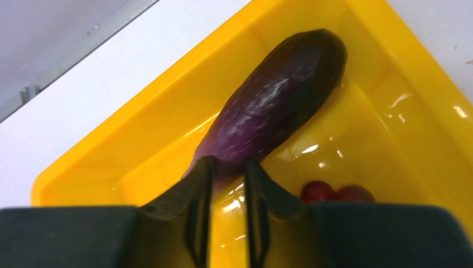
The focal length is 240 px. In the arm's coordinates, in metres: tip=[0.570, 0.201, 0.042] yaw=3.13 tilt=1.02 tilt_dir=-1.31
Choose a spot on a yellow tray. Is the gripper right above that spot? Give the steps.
Yellow tray: pixel (385, 139)
Going straight down, the gripper lands at: (246, 162)
Gap right in the image ≈ 0.089 m
Gap up in the image ≈ 0.014 m
Image right, in the arm's axes = (cos(yaw), sin(yaw)) = (cos(3.13), sin(3.13)) = (-1.000, 0.012)
Image up, in the arm's axes = (-sin(yaw), cos(yaw)) = (-0.012, -1.000)
Move = gap right × image right + gap up × image up = 0.089 × (-1.000, 0.012) + 0.014 × (-0.012, -1.000) = (-0.089, -0.013) m
New position = tip + move = (0.570, 0.201) + (-0.089, -0.013) = (0.481, 0.188) m
Distance to move = √((-0.089)² + (-0.013)²) = 0.090 m
Lined up (within 0.02 m)? 0.090 ≥ 0.02, so no
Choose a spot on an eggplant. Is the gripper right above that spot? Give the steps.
Eggplant: pixel (284, 90)
Going straight down, the gripper lands at: (246, 162)
Gap right in the image ≈ 0.038 m
Gap up in the image ≈ 0.037 m
Image right, in the arm's axes = (cos(yaw), sin(yaw)) = (cos(3.13), sin(3.13)) = (-1.000, 0.012)
Image up, in the arm's axes = (-sin(yaw), cos(yaw)) = (-0.012, -1.000)
Move = gap right × image right + gap up × image up = 0.038 × (-1.000, 0.012) + 0.037 × (-0.012, -1.000) = (-0.038, -0.037) m
New position = tip + move = (0.570, 0.201) + (-0.038, -0.037) = (0.532, 0.164) m
Distance to move = √((-0.038)² + (-0.037)²) = 0.053 m
Lined up (within 0.02 m)? 0.053 ≥ 0.02, so no
